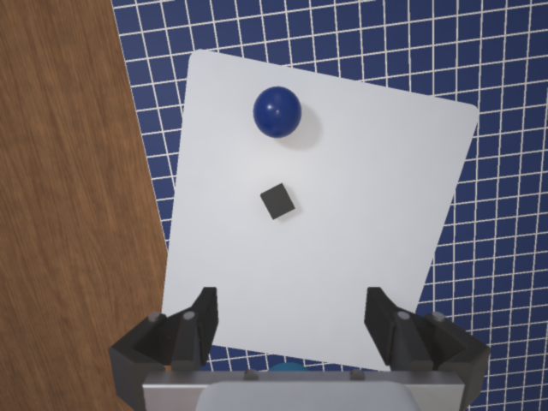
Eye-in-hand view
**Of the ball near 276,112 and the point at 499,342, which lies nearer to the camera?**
The ball near 276,112 is closer to the camera.

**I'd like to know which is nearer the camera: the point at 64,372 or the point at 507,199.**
I'd say the point at 507,199.

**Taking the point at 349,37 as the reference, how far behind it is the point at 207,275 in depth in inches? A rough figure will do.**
About 2 inches.

